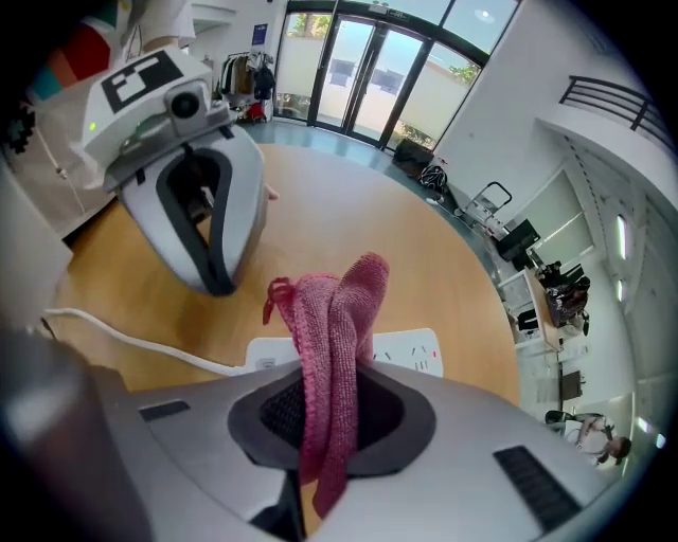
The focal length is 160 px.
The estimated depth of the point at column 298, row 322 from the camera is 3.5 in.
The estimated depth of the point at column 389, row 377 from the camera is 2.9 in.
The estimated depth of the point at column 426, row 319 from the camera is 7.4 in.
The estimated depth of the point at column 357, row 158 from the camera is 94.4 in.
